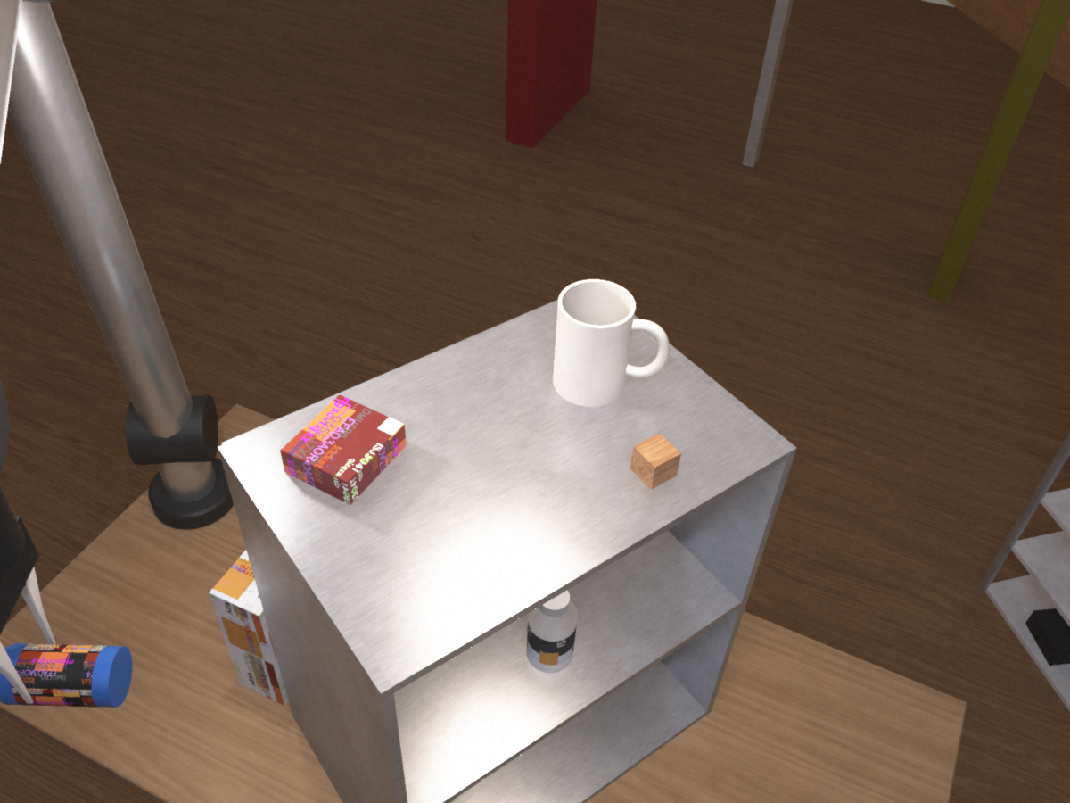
**What distance separates the block at pixel column 654, row 460 from the camera? A rough figure will do.**
approx. 839 millimeters

**Compute the depth of the mug at pixel column 598, row 349 in camera coordinates. A rough figure will do.**
approx. 877 millimeters

**Tell me how far it is between the box at pixel column 343, row 449 and the block at pixel column 654, row 460. A rough figure will do.**
approx. 269 millimeters

**Which is the more faraway one, the bottle at pixel column 552, row 634 or the point at column 407, row 37?**
the point at column 407, row 37

**Check whether the point at column 232, row 359 lies at a greater depth than the box at pixel column 343, row 449. Answer yes or no.**
yes

